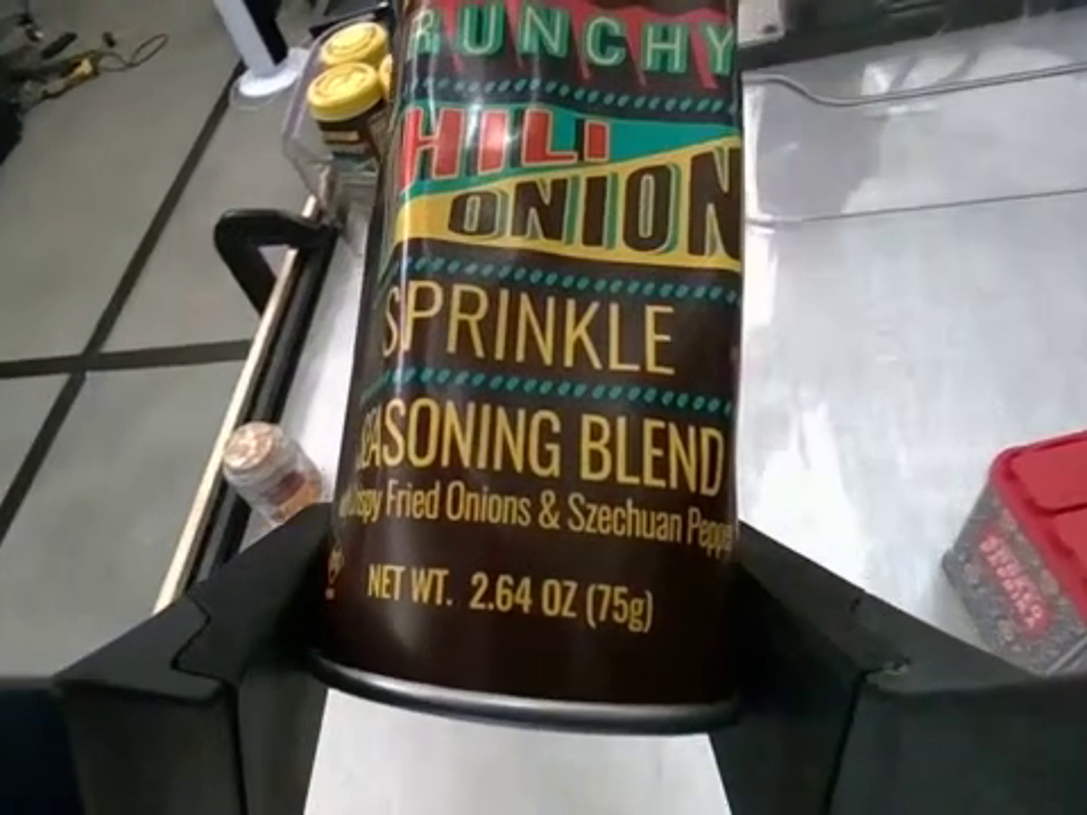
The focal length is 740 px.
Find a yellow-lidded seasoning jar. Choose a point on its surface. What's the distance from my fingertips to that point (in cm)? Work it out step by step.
Where the fingertips would meet: at (503, 541), depth ~ 11.0 cm
Yellow-lidded seasoning jar: at (347, 93), depth ~ 46.7 cm
Forward = object depth - fingertip depth = 46.7 - 11.0 = 35.7 cm
Right of the fingertips ~ -6.6 cm
Down from the fingertips ~ -22.3 cm
Distance = sqrt(forward**2 + right**2 + down**2) = sqrt(35.7**2 + (-6.6)**2 + (-22.3)**2) = 42.6 cm
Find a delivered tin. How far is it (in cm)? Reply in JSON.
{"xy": [537, 508], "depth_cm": 7.3}
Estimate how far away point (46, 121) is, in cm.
324.9
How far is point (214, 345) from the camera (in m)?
1.94
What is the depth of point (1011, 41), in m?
0.46
